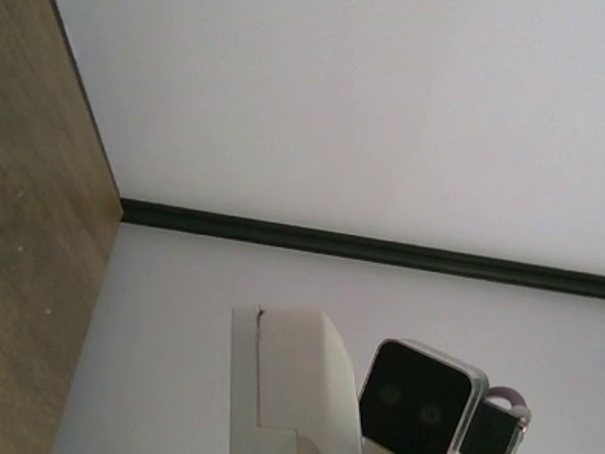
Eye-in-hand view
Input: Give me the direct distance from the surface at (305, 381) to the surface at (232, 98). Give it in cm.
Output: 68 centimetres
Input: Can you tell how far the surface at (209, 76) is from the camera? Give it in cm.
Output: 71 centimetres
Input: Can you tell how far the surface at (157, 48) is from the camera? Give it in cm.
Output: 68 centimetres
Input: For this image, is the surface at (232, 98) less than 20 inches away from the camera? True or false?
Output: false
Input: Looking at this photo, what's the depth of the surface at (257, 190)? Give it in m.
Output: 0.90 metres
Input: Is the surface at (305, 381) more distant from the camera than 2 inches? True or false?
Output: true
